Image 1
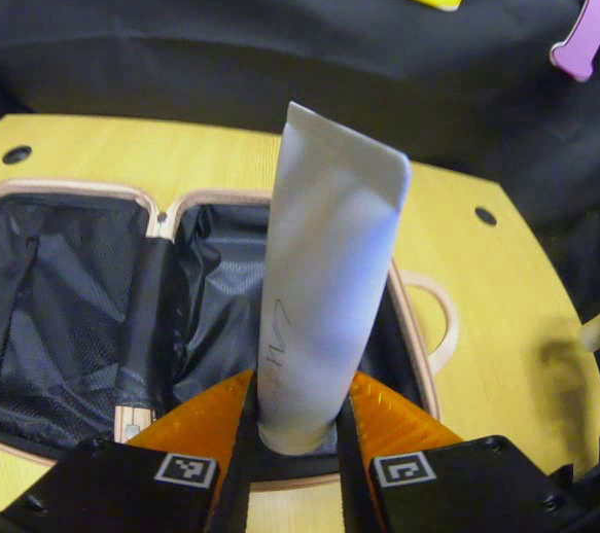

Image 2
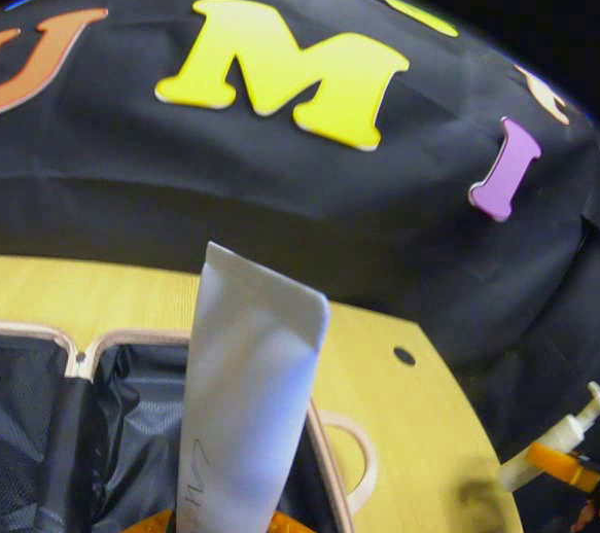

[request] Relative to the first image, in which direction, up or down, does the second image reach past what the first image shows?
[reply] Up
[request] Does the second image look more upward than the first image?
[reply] Yes
